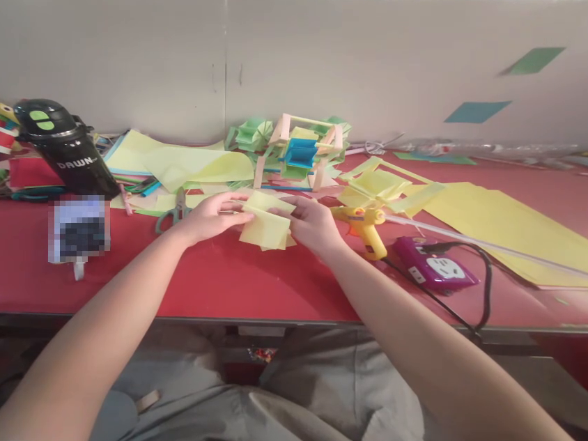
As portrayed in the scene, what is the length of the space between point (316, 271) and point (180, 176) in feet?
1.211

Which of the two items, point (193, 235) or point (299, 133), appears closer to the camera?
point (193, 235)

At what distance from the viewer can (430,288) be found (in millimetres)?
382

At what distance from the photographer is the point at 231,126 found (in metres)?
0.591

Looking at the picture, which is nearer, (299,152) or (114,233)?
(114,233)

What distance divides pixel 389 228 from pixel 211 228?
13.60 inches

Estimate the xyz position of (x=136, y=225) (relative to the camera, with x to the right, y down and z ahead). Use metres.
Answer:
(-0.282, 0.014, 0.340)

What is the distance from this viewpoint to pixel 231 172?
1.560 ft

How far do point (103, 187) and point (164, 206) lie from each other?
0.134m

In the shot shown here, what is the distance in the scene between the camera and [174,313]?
28.1 cm

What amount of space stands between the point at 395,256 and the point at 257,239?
23.8 cm

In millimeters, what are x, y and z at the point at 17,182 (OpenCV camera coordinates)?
(-564, -101, 303)

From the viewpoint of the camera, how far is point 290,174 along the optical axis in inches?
18.92

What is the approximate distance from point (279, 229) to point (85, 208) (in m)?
0.317

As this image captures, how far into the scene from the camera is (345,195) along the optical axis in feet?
1.492

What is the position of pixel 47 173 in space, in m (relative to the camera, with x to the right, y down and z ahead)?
(-0.508, -0.129, 0.325)

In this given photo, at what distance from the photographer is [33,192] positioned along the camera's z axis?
1.059ft

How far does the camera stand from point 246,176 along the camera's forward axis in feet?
1.604

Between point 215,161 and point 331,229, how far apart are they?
1.037ft

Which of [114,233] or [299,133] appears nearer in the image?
[114,233]

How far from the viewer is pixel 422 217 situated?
20.81 inches
